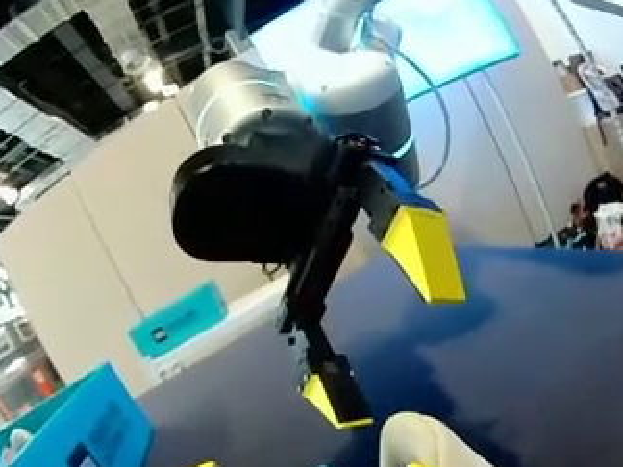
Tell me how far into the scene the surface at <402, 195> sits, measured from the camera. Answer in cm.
The camera is 17.3 centimetres from the surface at <402, 195>.

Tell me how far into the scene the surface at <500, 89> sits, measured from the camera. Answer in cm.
The camera is 234.4 centimetres from the surface at <500, 89>.

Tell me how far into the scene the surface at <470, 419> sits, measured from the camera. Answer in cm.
The camera is 26.7 centimetres from the surface at <470, 419>.

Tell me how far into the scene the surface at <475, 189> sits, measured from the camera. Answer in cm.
The camera is 235.5 centimetres from the surface at <475, 189>.

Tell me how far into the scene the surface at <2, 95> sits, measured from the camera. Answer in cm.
The camera is 491.6 centimetres from the surface at <2, 95>.

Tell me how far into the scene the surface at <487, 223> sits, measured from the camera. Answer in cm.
The camera is 237.4 centimetres from the surface at <487, 223>.

